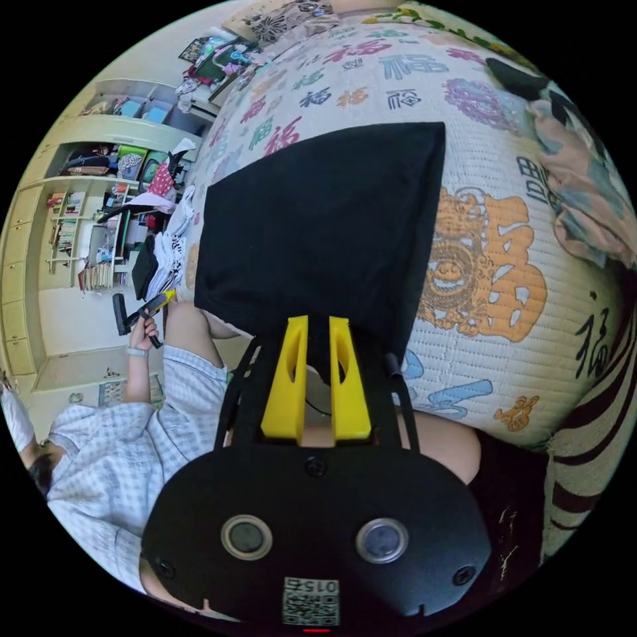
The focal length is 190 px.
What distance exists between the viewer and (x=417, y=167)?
14.1 centimetres

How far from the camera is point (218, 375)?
16.48 inches

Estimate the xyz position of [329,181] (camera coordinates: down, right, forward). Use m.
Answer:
(-0.177, 0.014, 0.193)

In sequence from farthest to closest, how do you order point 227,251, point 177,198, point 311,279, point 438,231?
point 177,198 > point 227,251 > point 311,279 > point 438,231

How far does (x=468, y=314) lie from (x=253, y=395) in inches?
7.75

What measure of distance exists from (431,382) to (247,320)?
0.987ft

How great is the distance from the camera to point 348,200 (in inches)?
7.40

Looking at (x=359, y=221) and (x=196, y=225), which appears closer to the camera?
(x=359, y=221)

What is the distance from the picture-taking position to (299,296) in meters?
0.25

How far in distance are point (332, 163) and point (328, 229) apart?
92 millimetres

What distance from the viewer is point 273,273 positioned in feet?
0.88

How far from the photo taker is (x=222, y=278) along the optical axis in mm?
353

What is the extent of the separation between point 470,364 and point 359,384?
0.16 m

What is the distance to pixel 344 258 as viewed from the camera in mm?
207

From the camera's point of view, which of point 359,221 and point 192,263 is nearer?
point 359,221

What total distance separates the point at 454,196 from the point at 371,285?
14.0 cm

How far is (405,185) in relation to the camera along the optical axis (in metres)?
0.15

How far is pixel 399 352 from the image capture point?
0.18m

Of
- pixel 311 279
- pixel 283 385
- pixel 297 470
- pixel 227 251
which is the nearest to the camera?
pixel 297 470

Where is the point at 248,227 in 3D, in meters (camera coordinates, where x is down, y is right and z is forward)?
(-0.170, -0.123, 0.289)

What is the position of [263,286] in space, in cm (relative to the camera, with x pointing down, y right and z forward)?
(-5.8, -8.8, 28.5)

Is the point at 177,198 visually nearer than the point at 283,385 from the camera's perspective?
No
